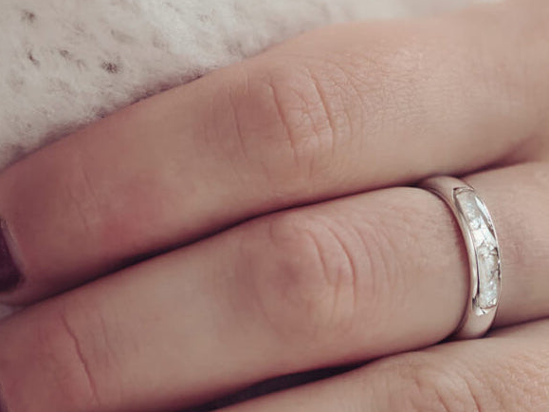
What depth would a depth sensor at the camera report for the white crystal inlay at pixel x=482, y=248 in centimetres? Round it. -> About 16 centimetres.
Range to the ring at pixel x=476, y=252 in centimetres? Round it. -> About 16 centimetres.
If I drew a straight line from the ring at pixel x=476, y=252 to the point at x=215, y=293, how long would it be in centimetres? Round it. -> About 3 centimetres.
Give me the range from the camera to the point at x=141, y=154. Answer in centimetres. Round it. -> About 15 centimetres.
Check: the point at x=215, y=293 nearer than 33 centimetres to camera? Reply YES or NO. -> YES.
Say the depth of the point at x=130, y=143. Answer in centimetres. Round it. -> About 15 centimetres.
